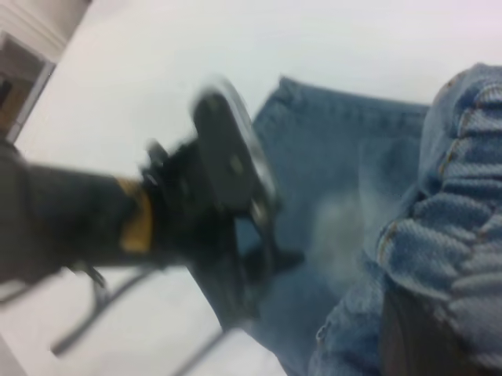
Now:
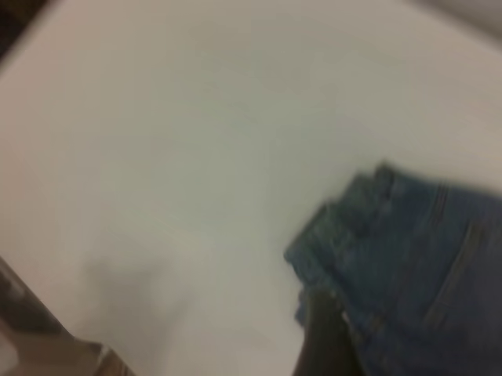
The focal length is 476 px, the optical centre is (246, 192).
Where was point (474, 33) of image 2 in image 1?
out of view
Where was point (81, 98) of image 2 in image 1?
[31, 158]
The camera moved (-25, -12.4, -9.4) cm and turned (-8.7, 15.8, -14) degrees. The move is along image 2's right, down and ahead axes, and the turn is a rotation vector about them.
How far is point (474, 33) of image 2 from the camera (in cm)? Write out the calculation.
Match in image 1: out of view, so can't triangulate
Estimated depth ~ 60.0 cm
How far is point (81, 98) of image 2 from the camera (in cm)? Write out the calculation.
Match in image 1: (31, 158)
Lens distortion: small
With the camera's turn undone = (31, 158) rotated by (8.7, -15.8, 14) degrees = (-136, -12)
Disparity in x = -136 - 81 = -217 px
Pixels from centre = -136 - 246 = -382 px
Depth = (focal length * move right - pixels from centre * move ahead) / disparity = (476 * (-25) - (-382) * (-9.4)) / (-217) = (-11900 - 3590.8) / (-217) = -15490.8 / (-217) = 71.4 cm
